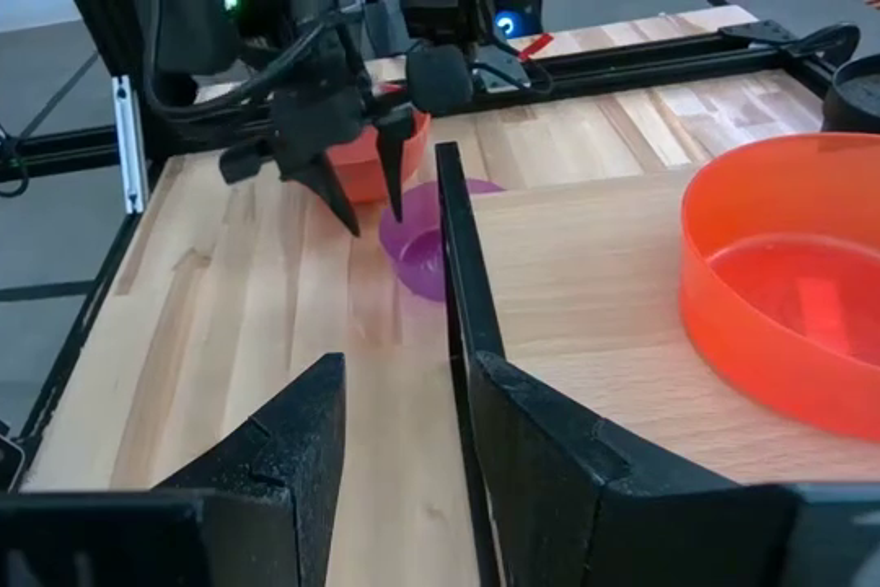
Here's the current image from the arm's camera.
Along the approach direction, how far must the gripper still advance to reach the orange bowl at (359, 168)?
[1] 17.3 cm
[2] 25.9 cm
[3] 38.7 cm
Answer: 3
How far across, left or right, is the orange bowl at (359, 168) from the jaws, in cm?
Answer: Left by 2.0 cm
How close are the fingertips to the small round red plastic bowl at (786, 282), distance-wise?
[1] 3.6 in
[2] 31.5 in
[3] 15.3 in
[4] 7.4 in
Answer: 4
